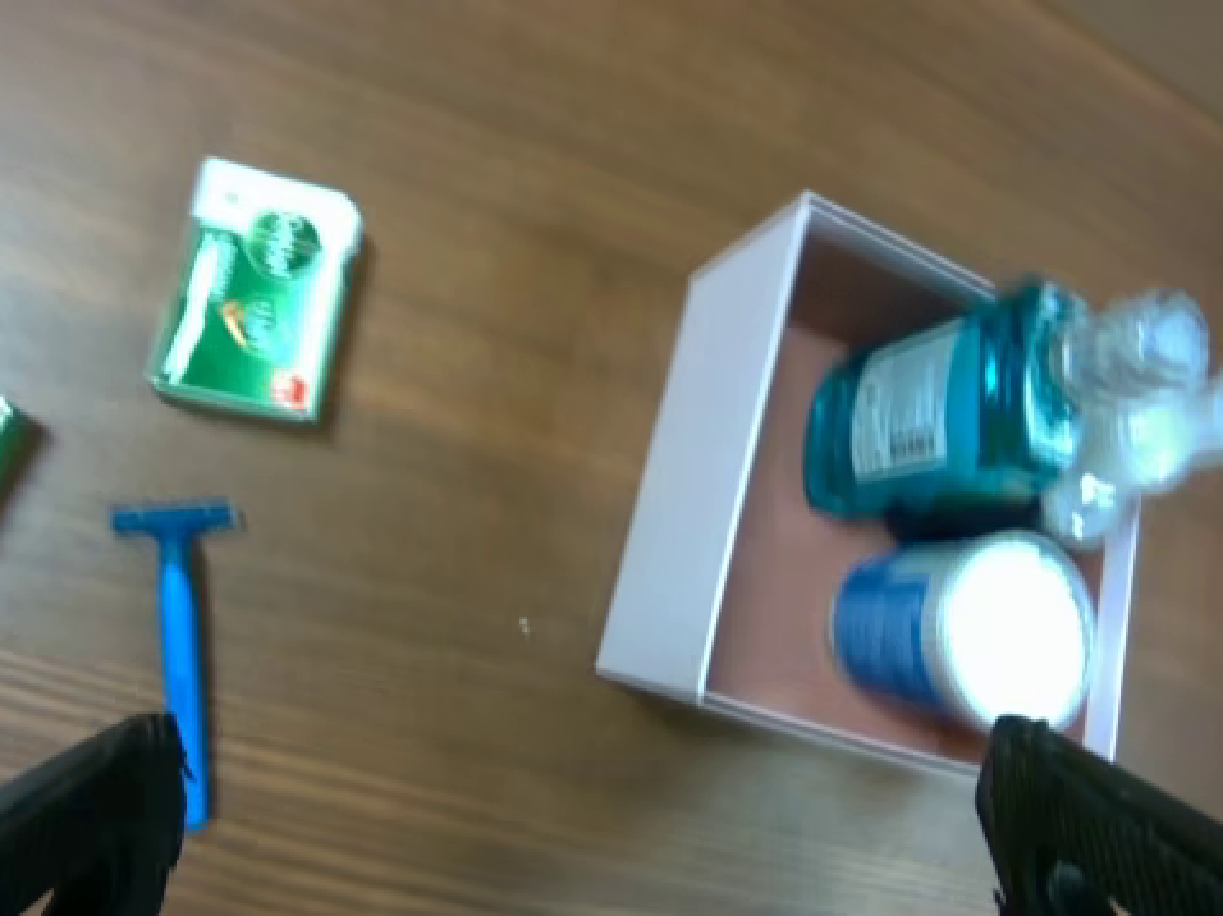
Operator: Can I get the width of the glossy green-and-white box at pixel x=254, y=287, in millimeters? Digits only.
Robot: 56
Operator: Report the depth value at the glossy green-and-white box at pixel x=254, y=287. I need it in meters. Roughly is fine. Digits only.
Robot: 0.30
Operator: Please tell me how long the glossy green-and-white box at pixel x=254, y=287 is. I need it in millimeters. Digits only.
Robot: 91
